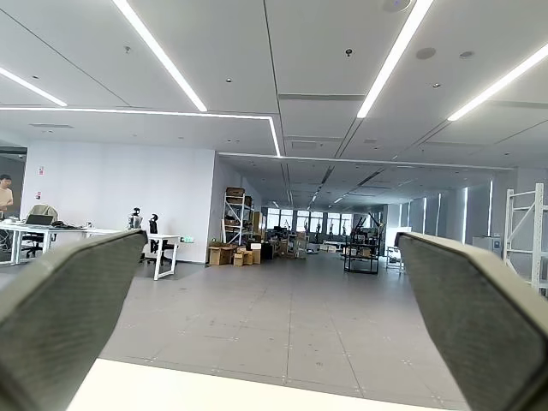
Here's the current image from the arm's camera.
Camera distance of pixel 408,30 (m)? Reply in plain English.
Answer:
The distance from the camera to pixel 408,30 is 1.8 metres.
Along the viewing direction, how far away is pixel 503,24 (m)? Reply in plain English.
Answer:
The scene depth at pixel 503,24 is 1.7 metres.
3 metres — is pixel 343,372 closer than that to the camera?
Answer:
yes
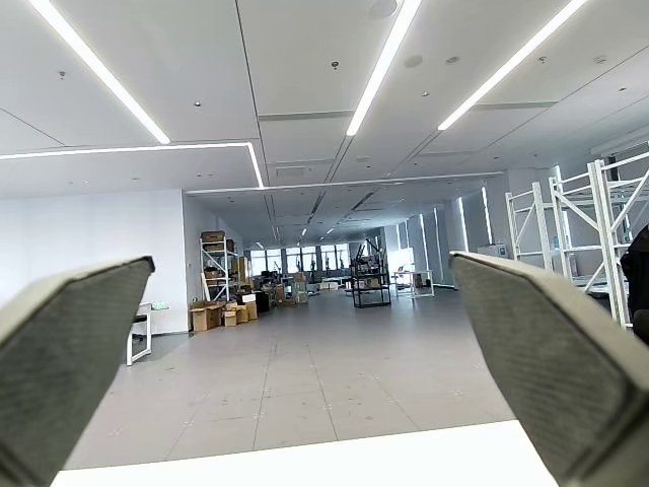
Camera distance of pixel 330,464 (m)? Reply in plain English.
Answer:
The distance from the camera to pixel 330,464 is 0.4 metres.
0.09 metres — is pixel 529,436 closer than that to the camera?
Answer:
yes
